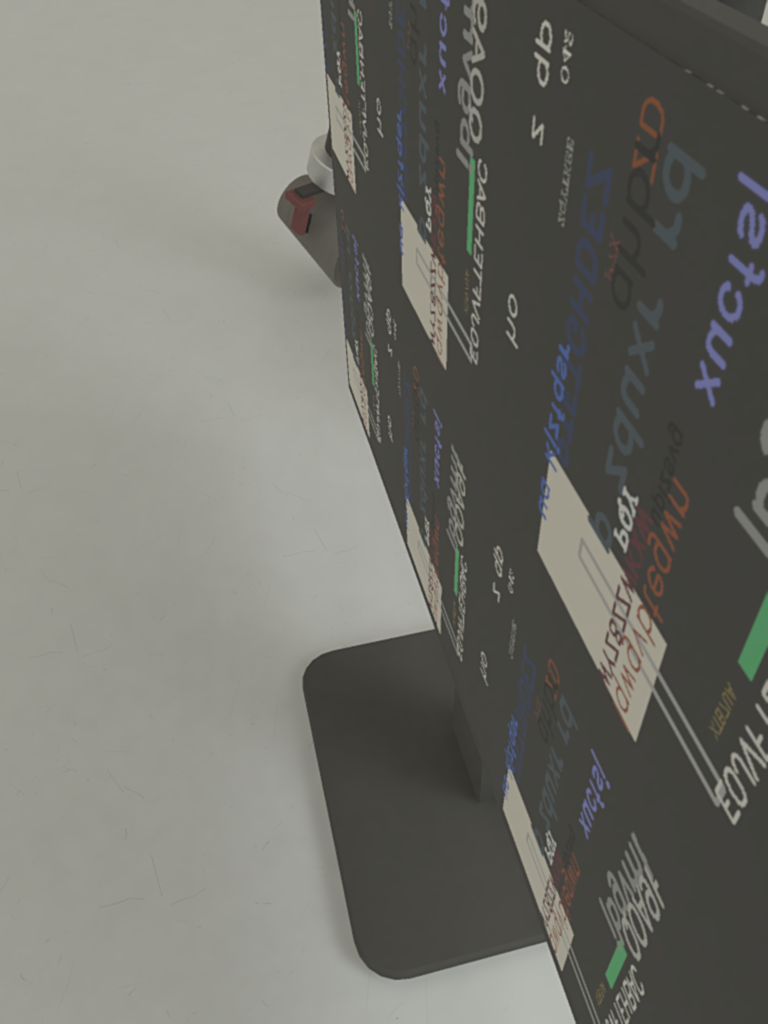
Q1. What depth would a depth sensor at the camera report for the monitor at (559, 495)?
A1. about 25.8 cm

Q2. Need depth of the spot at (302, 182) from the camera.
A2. about 91.6 cm

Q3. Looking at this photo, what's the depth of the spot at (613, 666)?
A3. about 24.1 cm

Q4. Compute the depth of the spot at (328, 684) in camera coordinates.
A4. about 58.9 cm

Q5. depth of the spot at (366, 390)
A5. about 59.3 cm

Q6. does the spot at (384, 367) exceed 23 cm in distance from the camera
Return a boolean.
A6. true

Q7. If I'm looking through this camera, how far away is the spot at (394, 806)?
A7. about 52.4 cm

